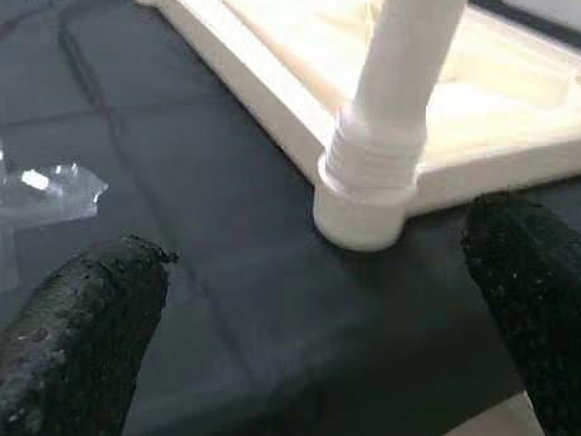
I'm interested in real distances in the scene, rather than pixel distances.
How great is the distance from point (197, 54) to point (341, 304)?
13.35 inches

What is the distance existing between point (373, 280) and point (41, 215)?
0.613 feet

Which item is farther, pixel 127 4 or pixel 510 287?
pixel 127 4

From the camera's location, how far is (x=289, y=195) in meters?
0.328

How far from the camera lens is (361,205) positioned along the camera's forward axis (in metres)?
0.271

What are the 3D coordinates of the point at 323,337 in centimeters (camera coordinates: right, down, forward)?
(1.6, 5.6, 24.2)

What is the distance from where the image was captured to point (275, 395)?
0.217 meters

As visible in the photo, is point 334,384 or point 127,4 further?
point 127,4

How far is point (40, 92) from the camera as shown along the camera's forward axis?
0.405 m

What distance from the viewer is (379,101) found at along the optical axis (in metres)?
0.244

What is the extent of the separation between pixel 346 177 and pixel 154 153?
149mm

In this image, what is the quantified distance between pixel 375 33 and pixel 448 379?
177mm

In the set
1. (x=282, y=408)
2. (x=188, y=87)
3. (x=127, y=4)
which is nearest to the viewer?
(x=282, y=408)

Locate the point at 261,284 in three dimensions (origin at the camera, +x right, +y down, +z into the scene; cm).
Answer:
(-1.5, 3.4, 26.4)

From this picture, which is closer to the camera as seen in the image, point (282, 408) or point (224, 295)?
point (282, 408)

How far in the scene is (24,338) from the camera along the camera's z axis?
63 millimetres

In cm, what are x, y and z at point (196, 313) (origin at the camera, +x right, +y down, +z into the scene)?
(-4.4, 4.5, 24.4)

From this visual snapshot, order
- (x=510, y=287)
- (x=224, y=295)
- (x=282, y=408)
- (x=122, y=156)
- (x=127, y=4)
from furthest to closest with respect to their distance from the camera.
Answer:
(x=127, y=4)
(x=122, y=156)
(x=224, y=295)
(x=282, y=408)
(x=510, y=287)

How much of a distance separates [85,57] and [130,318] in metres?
0.449

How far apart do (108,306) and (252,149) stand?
30.2 cm

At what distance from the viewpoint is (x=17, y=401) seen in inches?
2.21

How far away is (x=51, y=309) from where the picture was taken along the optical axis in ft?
0.224

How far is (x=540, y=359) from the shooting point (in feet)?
0.254
